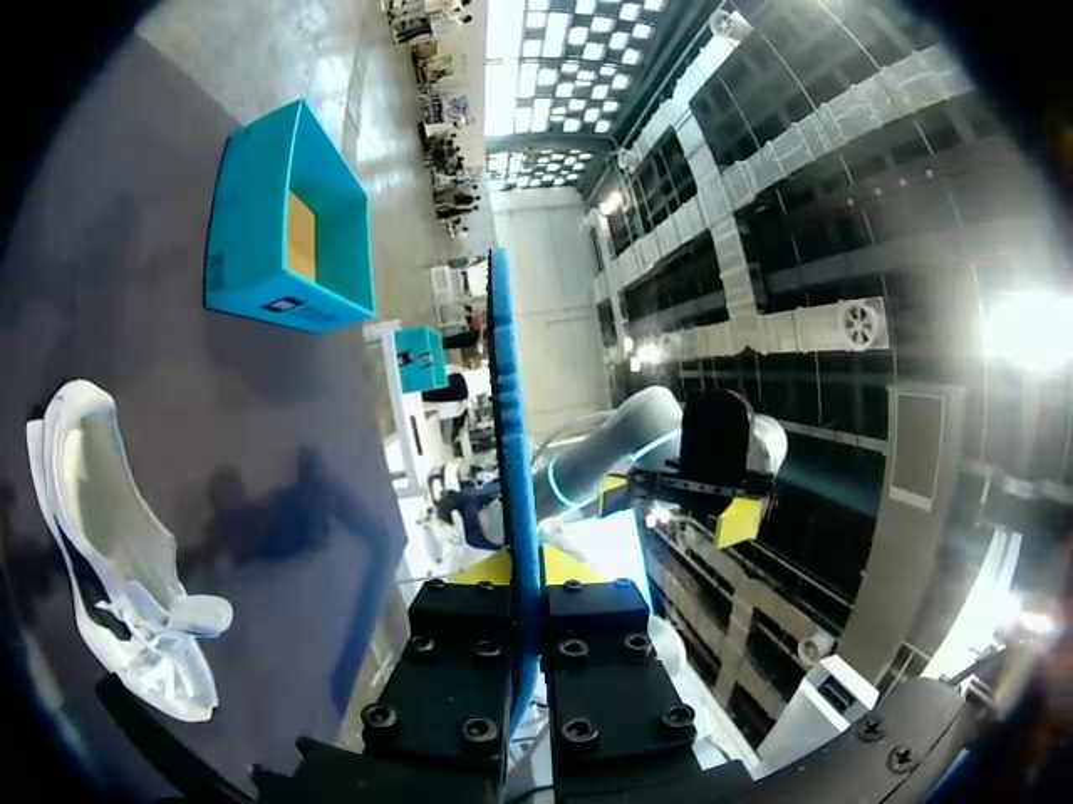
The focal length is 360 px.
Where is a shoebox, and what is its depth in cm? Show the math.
Location: (419, 344)
Opposite edges: (416, 326), (425, 389)
Apparent span = √((425 − 416)² + (389 − 326)²) = 64 px
Physical span ≈ 28.6 cm
Depth = focal length × physical span / apparent span = 360 × 28.6 / 64 = 160.9 cm
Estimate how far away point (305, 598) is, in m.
0.41
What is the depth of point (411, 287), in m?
5.28
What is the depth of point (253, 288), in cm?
30.8
